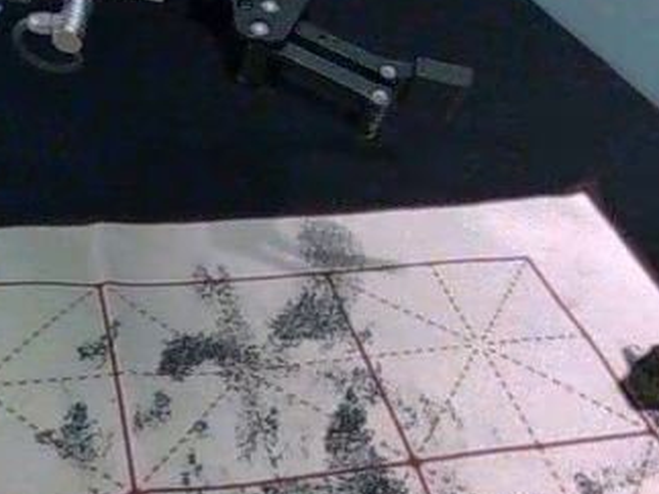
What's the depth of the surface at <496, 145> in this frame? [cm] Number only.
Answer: 46.0
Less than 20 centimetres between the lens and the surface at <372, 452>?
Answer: No.
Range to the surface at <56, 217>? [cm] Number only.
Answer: 34.3
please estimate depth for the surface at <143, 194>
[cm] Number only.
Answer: 36.8
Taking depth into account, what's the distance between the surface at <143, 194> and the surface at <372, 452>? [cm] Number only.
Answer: 16.3
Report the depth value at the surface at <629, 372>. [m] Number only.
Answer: 0.331
